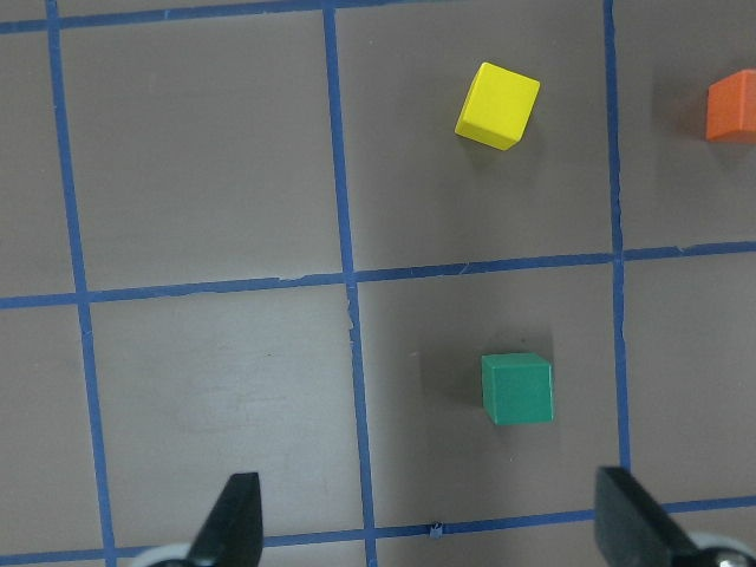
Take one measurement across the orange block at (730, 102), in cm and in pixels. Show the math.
Actual size ≈ 5.5 cm
Edge pixels: (730, 75), (730, 142)
Size in the image = 142 - 75 = 67 px
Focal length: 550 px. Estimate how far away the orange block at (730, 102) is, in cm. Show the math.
Depth = focal length × actual size / size in the image = 550 × 5.5 / 67 = 45.1 cm
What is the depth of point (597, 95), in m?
0.481
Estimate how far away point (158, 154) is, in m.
0.479
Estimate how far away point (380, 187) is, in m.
0.484
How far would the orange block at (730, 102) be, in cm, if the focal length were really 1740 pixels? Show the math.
Depth = focal length × actual size / size in the image = 1740 × 5.5 / 67 = 142.8 cm
